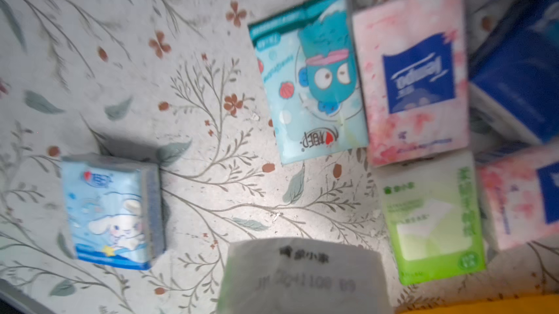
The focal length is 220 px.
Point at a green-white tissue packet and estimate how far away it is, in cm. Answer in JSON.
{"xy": [428, 195], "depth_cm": 12.8}
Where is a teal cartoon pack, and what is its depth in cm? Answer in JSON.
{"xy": [302, 41], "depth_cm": 11.4}
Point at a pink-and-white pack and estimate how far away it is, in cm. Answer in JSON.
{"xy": [409, 33], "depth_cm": 10.8}
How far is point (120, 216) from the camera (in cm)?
14.9
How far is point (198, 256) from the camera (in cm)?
18.7
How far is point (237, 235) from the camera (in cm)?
17.9
